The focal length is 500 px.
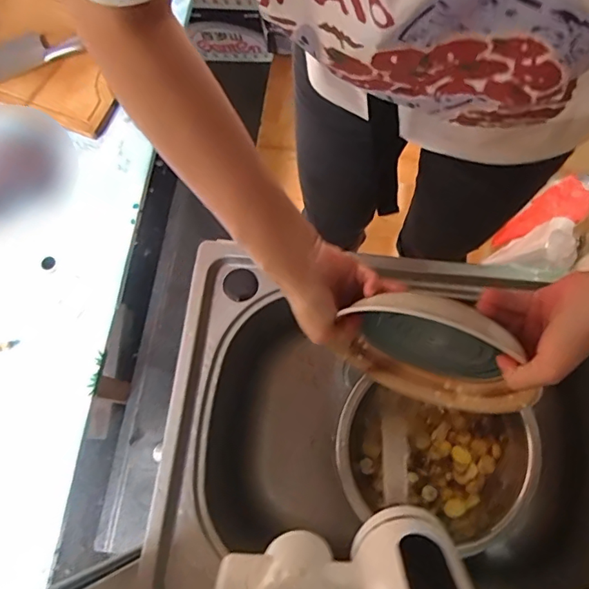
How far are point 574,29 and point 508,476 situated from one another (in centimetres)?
50.1

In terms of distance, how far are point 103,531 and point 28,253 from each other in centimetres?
79.3

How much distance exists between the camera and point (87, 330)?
3.161 feet

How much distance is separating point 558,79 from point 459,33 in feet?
0.227

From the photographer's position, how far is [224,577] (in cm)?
26.5

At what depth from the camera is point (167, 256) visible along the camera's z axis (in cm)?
158.9

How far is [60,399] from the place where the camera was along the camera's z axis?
92.7 cm

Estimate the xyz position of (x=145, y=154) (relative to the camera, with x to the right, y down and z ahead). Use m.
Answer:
(-0.298, -0.288, 1.071)

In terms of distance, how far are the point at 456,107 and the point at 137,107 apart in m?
0.221

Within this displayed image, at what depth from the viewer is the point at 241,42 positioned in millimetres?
1669

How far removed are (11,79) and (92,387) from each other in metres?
0.669

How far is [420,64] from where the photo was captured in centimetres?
30.1

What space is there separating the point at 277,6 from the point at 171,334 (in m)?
1.326

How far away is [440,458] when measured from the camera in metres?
0.605

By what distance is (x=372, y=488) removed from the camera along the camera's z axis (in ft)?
1.990

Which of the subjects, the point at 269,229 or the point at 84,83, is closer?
the point at 269,229

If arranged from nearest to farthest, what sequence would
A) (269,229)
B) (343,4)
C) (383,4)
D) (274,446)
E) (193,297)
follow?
1. (383,4)
2. (343,4)
3. (269,229)
4. (193,297)
5. (274,446)

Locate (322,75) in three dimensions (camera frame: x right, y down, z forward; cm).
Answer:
(3.1, -22.2, 50.8)

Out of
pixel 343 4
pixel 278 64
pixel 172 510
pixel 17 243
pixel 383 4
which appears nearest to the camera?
pixel 383 4

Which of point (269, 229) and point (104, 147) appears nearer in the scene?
point (269, 229)

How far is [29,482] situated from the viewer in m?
0.894

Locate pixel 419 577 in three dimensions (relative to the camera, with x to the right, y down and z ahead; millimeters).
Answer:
(61, 137, 237)
